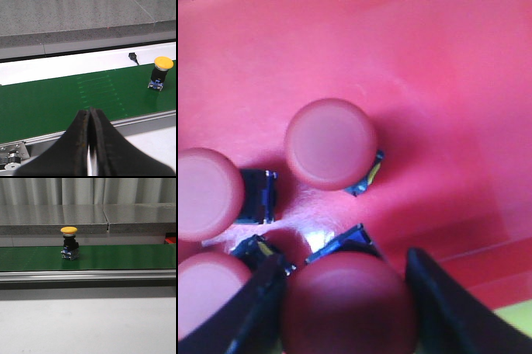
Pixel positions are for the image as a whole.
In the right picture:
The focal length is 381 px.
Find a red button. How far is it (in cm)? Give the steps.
Position in the image: (349, 311)
Opposite edges: (282, 312), (414, 312)
Span in pixels = 414 - 282 = 132 px
True span ≈ 3.3 cm
Distance from the camera = focal length × true span / span in pixels = 381 × 3.3 / 132 = 9.5 cm
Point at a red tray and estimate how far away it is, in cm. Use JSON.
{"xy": [468, 100], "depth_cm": 23.2}
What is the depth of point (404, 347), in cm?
9.2
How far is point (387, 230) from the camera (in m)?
0.227
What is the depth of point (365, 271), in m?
0.097
